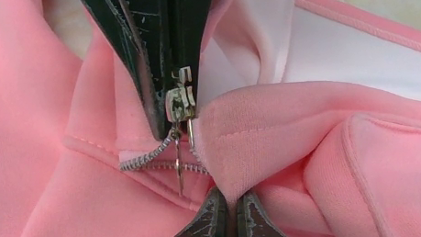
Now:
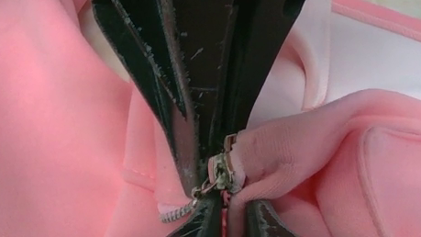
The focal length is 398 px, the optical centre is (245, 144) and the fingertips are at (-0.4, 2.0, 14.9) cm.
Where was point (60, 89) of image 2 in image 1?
[15, 64]
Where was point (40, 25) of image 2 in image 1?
[1, 2]
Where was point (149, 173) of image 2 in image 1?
[86, 139]
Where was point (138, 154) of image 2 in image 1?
[78, 122]
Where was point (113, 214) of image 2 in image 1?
[50, 179]
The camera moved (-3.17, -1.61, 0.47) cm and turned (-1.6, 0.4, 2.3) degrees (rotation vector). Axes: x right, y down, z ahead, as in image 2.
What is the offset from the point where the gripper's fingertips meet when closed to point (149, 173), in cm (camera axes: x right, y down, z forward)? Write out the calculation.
Match in image 1: (86, 139)
Lens distortion: small
Without the rotation = (86, 139) rotated by (1.6, -0.4, -2.3) degrees = (82, 134)
Shift in x = 82 - 149 = -67 px
Pixels from centre = 82 - 245 = -163 px
Depth = (focal length * move right - pixels from centre * move ahead) / shift = (398 * (-3.17) - (-163) * 0.47) / (-67) = (-1261.66 - (-76.61)) / (-67) = -1185.05 / (-67) = 17.7 cm
Right of the camera = (x - centre x) * depth / focal length = (149 - 245) * 17.7 / 398 = -4.3 cm
Down from the camera = (y - centre y) * depth / focal length = (173 - 144) * 17.7 / 398 = 1.3 cm
Offset = (right, down, depth) - fingertips = (-4.3, 1.3, 17.7) - (-0.4, 2.0, 14.9) = (-3.9, -0.7, 2.8) cm
Between the fingers? no
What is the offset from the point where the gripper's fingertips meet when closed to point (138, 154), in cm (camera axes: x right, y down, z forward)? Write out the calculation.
Match in image 1: (78, 122)
Lens distortion: small
Without the rotation = (78, 122) rotated by (1.6, -0.4, -2.3) degrees = (73, 118)
Shift in x = 73 - 138 = -65 px
Pixels from centre = 73 - 245 = -172 px
Depth = (focal length * move right - pixels from centre * move ahead) / shift = (398 * (-3.17) - (-172) * 0.47) / (-65) = (-1261.66 - (-80.84)) / (-65) = -1180.82 / (-65) = 18.2 cm
Right of the camera = (x - centre x) * depth / focal length = (138 - 245) * 18.2 / 398 = -4.9 cm
Down from the camera = (y - centre y) * depth / focal length = (154 - 144) * 18.2 / 398 = 0.5 cm
Offset = (right, down, depth) - fingertips = (-4.9, 0.5, 18.2) - (-0.4, 2.0, 14.9) = (-4.5, -1.5, 3.3) cm
Between the fingers? no
